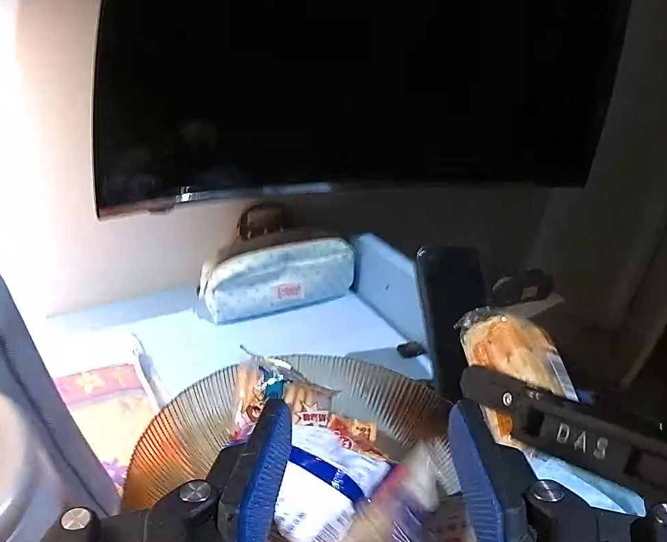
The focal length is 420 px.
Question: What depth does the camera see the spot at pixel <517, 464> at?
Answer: 0.080m

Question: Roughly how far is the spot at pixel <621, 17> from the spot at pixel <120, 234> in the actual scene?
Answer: 1.044m

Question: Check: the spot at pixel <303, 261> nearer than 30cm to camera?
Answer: Nope

